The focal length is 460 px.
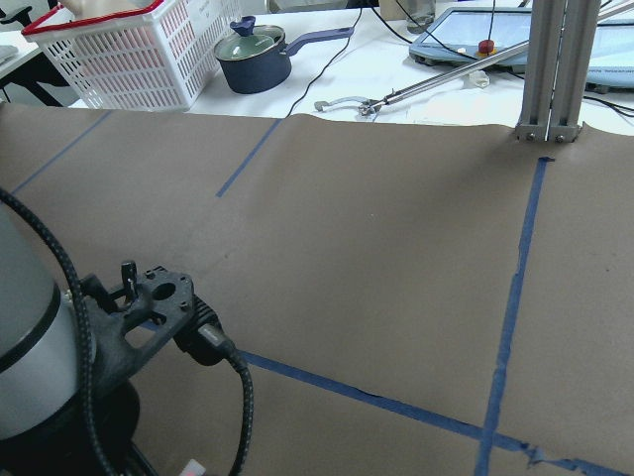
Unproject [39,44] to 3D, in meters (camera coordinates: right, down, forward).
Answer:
(-0.607, -0.418, 0.992)

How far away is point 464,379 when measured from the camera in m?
0.39

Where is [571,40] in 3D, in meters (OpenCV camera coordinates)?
(0.259, -0.201, 0.467)

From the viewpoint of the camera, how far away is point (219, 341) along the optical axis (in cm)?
26.3

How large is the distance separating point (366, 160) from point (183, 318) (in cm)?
41.3

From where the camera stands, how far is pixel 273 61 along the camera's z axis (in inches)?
40.33

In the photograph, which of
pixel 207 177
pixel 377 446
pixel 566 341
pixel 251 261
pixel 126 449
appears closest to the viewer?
pixel 126 449

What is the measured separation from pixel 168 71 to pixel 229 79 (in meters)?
0.14

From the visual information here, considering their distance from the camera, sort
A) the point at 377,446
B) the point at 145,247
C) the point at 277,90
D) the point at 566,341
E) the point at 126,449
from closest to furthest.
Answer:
the point at 126,449, the point at 377,446, the point at 566,341, the point at 145,247, the point at 277,90

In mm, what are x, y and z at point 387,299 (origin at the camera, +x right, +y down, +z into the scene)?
(70, 64, 458)

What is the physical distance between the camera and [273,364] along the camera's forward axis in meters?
0.44

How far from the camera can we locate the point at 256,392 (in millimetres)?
421

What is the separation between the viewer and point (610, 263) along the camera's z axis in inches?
16.91

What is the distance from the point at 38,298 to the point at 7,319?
0.02 meters

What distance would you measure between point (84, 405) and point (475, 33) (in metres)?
0.99

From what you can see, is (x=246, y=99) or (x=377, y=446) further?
(x=246, y=99)

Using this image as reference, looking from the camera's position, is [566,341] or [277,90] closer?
[566,341]

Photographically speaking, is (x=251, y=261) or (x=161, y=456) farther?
(x=251, y=261)

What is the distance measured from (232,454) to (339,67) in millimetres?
886

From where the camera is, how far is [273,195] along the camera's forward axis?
2.016 feet

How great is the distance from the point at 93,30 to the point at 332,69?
0.51m

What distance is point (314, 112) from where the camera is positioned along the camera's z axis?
0.94 metres

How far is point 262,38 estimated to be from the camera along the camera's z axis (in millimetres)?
1036
